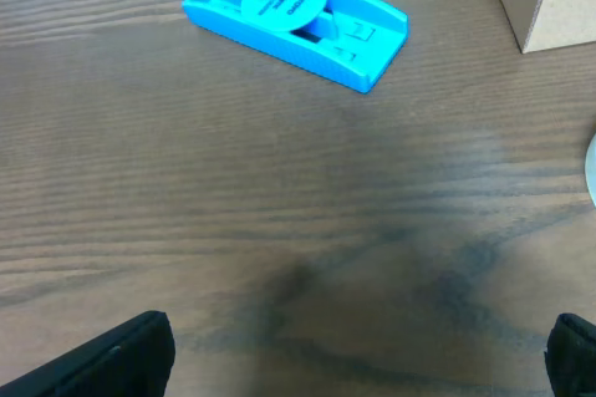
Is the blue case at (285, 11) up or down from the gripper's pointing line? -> up
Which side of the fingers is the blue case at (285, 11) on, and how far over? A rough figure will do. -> 4 cm left
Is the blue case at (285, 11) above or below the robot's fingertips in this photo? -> above
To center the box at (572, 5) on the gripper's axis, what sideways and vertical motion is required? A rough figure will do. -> 12 cm right, 7 cm up
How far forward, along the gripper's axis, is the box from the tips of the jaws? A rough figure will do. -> 16 cm
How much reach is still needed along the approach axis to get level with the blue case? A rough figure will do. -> 19 cm
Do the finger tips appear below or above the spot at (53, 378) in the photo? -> above
